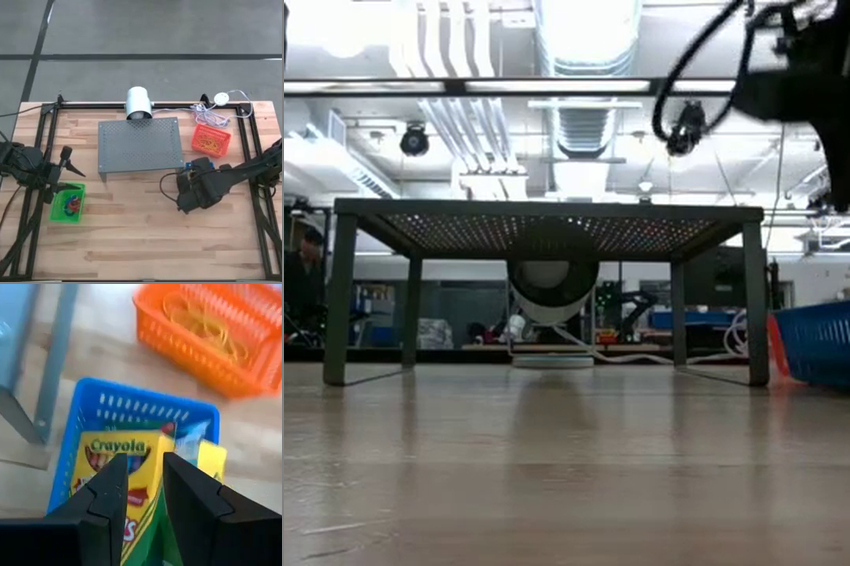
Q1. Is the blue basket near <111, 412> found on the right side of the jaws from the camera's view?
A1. No.

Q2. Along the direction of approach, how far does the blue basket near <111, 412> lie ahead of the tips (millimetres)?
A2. Approx. 111 mm.

